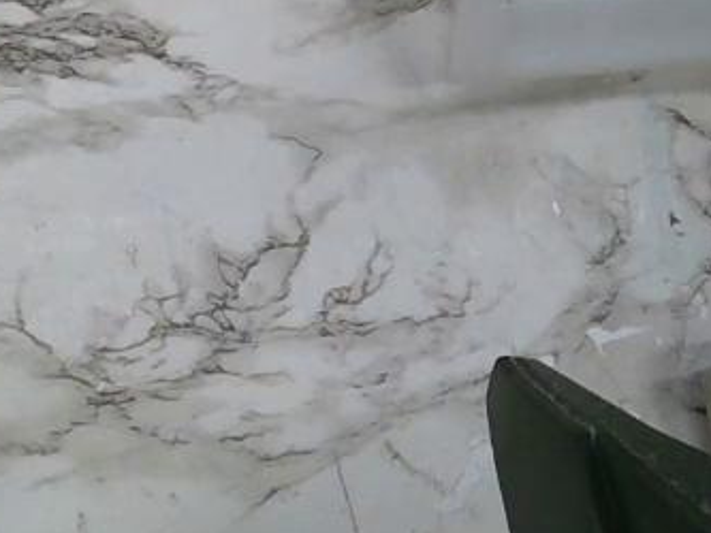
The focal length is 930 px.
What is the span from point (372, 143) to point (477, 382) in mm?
84

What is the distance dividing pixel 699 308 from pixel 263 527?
15.7 cm

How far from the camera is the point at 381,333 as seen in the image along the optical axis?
298 millimetres

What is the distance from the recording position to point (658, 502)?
0.301ft

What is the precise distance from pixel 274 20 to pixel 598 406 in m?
0.216

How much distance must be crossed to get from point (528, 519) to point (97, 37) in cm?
22.7

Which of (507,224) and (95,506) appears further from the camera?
(507,224)

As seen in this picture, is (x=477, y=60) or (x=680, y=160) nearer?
(x=477, y=60)

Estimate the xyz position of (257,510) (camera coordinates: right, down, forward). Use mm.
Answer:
(-31, 76, 288)

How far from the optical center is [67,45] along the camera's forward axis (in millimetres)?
296

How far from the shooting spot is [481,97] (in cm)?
31.0

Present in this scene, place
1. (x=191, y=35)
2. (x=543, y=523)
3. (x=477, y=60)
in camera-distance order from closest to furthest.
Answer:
1. (x=543, y=523)
2. (x=477, y=60)
3. (x=191, y=35)

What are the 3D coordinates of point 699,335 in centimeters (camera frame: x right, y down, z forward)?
(11.0, 2.2, 31.0)

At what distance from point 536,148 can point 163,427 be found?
15.1cm

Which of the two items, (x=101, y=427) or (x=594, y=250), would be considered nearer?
(x=101, y=427)

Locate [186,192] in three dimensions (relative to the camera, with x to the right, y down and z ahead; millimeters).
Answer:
(-55, -24, 296)

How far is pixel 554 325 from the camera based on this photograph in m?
0.305

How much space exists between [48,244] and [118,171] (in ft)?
0.106

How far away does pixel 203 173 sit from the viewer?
29.7 centimetres

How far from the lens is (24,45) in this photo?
0.966 feet

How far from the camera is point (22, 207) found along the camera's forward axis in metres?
0.289

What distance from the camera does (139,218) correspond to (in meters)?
0.293

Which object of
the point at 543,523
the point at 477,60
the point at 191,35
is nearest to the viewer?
the point at 543,523
